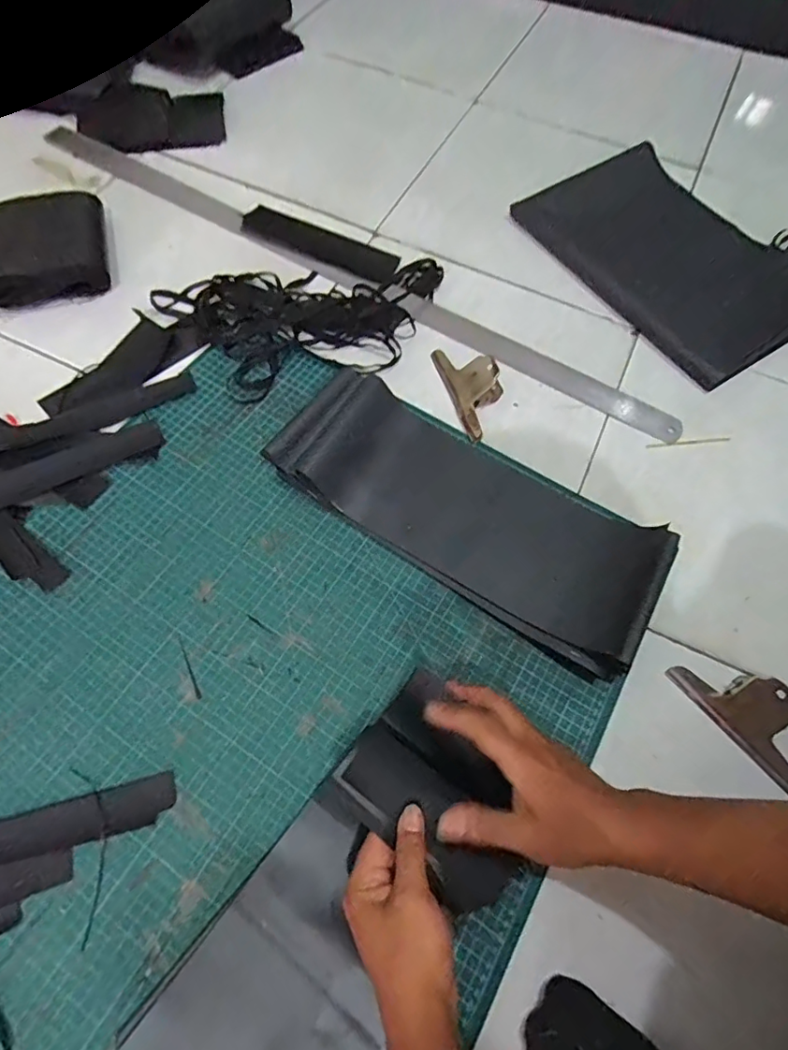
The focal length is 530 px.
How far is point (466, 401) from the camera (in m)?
0.616
